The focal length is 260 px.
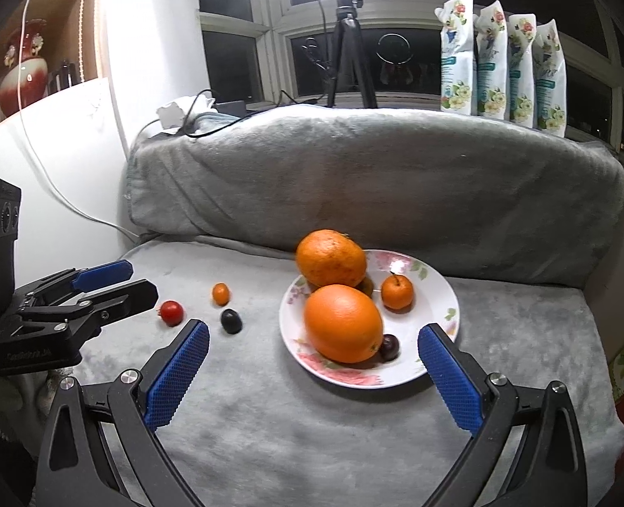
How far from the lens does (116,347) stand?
0.830 feet

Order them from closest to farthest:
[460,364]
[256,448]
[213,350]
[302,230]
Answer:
[460,364] < [256,448] < [213,350] < [302,230]

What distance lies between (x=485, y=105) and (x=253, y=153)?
0.39 metres

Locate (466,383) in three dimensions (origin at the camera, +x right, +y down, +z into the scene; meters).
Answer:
(0.051, 0.043, 0.065)

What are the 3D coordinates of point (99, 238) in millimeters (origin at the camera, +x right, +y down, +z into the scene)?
(-437, -30, 389)

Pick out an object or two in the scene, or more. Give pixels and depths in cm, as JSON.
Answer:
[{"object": "red tomato-like fruit", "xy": [171, 313], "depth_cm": 27.9}, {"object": "flowered white plate", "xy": [441, 291], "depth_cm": 24.4}, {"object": "blanket-covered backrest", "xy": [372, 172], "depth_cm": 25.7}, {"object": "tripod", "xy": [348, 52], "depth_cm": 29.5}, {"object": "small tangerine", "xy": [397, 291], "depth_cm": 25.0}, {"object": "small orange fruit", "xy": [221, 293], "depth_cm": 30.6}]

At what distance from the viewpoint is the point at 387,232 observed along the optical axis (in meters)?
0.29

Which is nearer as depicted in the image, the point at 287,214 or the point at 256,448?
the point at 256,448

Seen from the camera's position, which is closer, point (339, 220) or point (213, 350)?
point (213, 350)

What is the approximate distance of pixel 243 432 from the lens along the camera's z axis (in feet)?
0.57

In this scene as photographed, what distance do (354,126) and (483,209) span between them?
0.556 feet

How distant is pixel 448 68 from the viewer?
29.7 centimetres

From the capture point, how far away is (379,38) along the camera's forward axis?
114.1 cm

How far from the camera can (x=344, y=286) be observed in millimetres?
224

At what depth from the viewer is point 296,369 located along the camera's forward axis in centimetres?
22.7

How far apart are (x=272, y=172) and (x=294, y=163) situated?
0.03 meters

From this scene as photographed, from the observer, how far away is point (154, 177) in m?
0.41

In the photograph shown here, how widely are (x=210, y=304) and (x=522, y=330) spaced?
1.262ft
